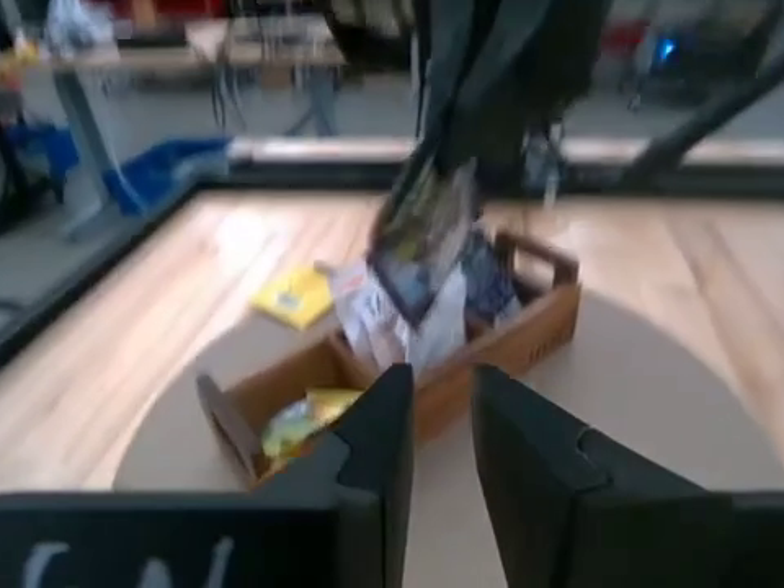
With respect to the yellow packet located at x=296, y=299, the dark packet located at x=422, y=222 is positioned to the right in the frame.
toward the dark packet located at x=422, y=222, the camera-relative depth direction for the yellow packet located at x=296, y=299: closer
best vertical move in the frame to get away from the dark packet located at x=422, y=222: down
